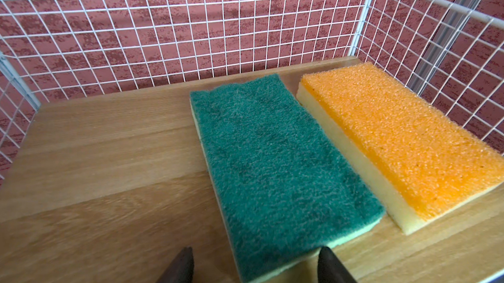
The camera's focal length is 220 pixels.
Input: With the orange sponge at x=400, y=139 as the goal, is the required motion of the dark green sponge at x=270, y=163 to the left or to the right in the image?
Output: Right
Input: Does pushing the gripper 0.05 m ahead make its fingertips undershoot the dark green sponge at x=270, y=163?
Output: No
